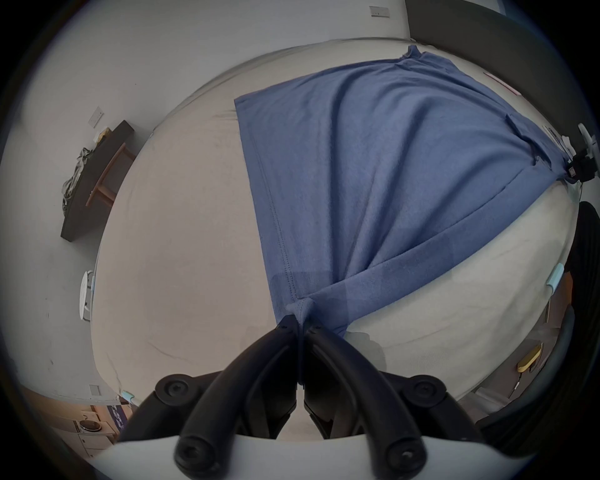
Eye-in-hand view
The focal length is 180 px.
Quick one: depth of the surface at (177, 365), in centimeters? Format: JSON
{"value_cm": 12.4}
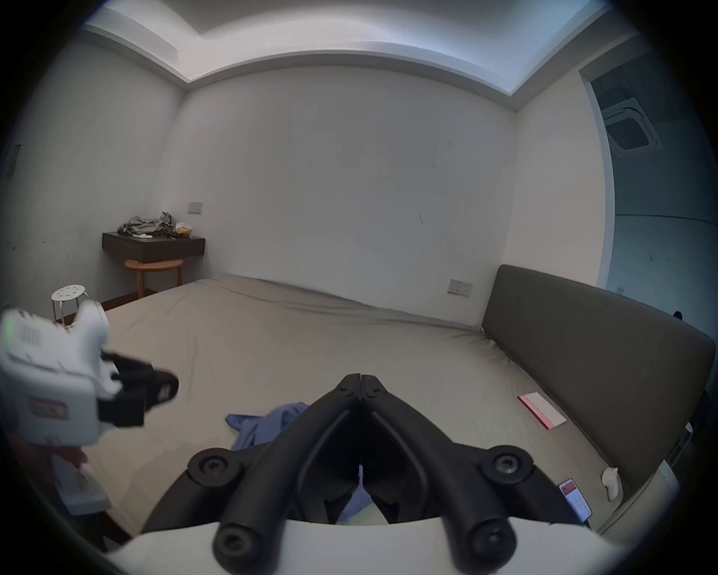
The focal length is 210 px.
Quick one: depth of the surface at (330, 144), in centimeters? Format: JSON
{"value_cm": 124.4}
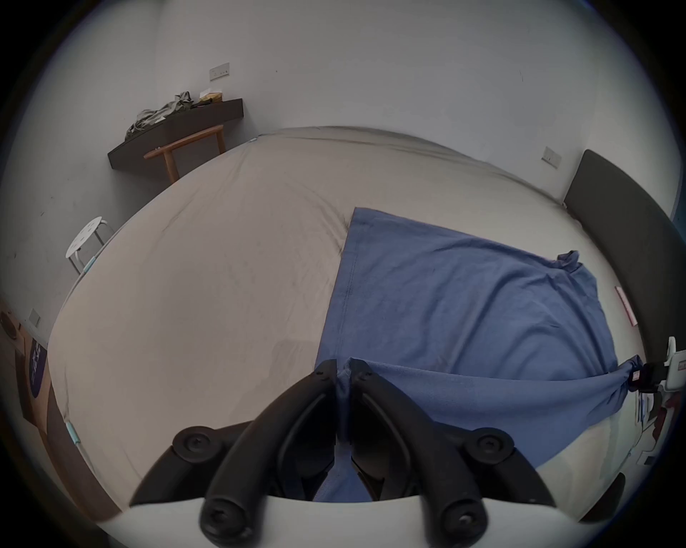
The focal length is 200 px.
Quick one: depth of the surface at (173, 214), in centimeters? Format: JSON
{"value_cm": 34.0}
